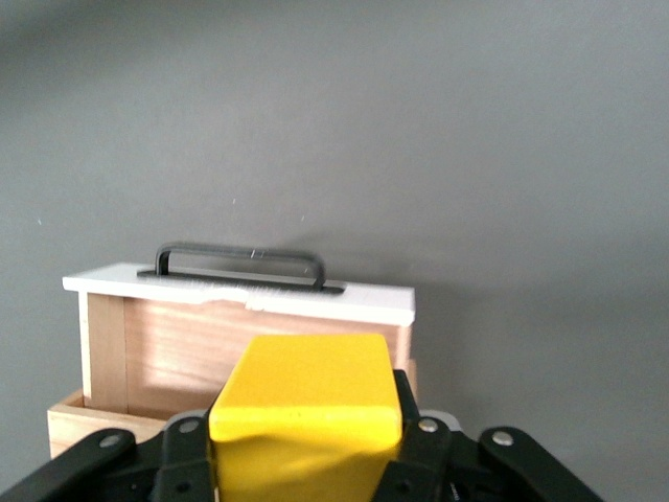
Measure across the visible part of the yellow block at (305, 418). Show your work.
True size ≈ 4.8 cm
Opposite edges: (209, 418), (400, 418)
Size in the image = 400 - 209 = 191 px
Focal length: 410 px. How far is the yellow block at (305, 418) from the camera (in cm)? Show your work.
Distance = focal length · true size / size in the image = 410 · 4.8 / 191 = 10.3 cm
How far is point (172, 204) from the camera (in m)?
0.531
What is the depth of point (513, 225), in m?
0.474
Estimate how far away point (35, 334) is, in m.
0.599
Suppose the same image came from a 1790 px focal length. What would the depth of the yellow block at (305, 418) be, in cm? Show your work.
Distance = focal length · true size / size in the image = 1790 · 4.8 / 191 = 45.0 cm
